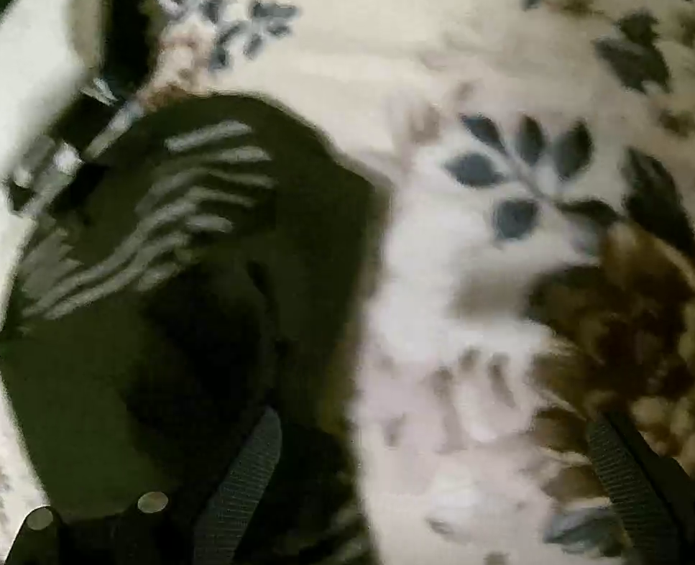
Which object lies further away from the lens, the point at 219,491 or the point at 331,140?
Answer: the point at 331,140
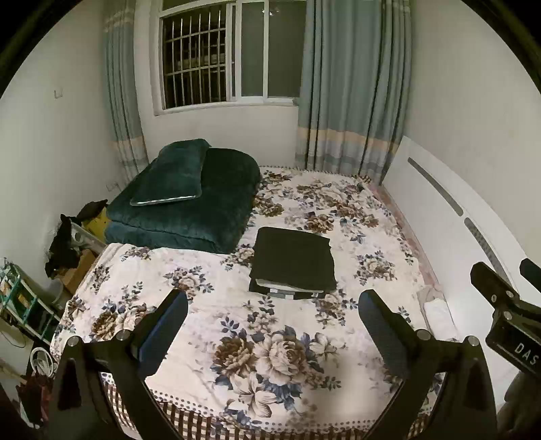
Which object lies further away from the lens, the point at 389,148 or the point at 282,281?
Answer: the point at 389,148
